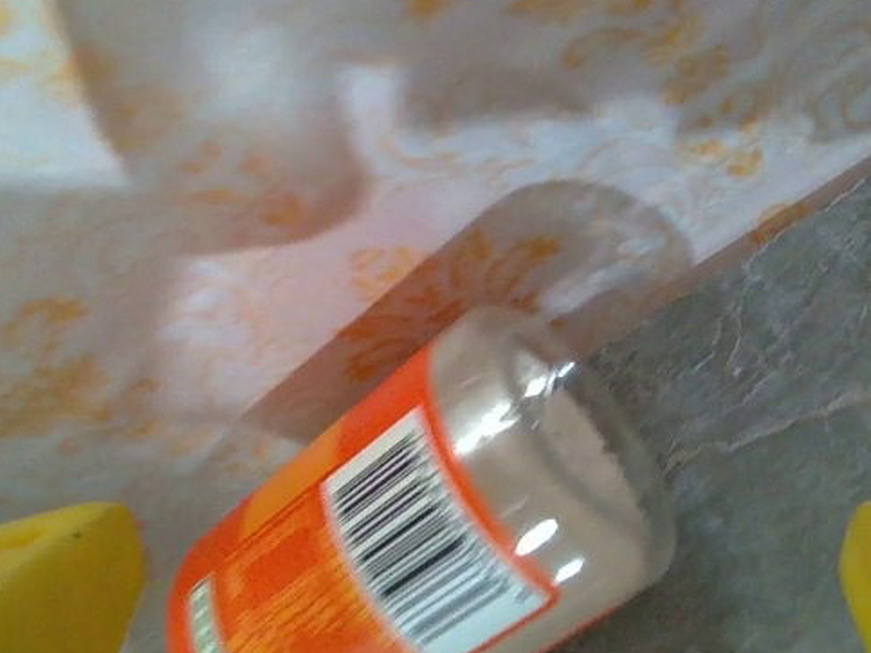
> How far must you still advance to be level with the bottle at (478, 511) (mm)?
Roughly 11 mm.
